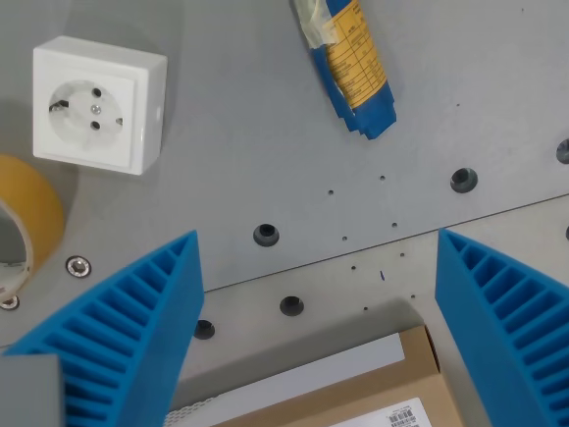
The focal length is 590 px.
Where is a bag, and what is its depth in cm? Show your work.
Pixel: (351, 64)
Endpoints: (319, 74), (377, 53)
Span in pixels = √((377 - 319)² + (74 - 53)²) = 62 px
True span ≈ 3.6 cm
Distance = focal length · true span / span in pixels = 590 · 3.6 / 62 = 34.3 cm
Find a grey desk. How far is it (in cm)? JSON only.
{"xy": [245, 138], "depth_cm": 38.7}
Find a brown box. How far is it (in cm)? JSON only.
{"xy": [390, 400], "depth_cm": 39.9}
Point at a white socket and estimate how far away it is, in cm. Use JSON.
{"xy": [96, 103], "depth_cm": 34.2}
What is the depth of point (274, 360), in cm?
46.5
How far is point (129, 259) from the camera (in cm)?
42.4
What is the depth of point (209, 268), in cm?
42.7
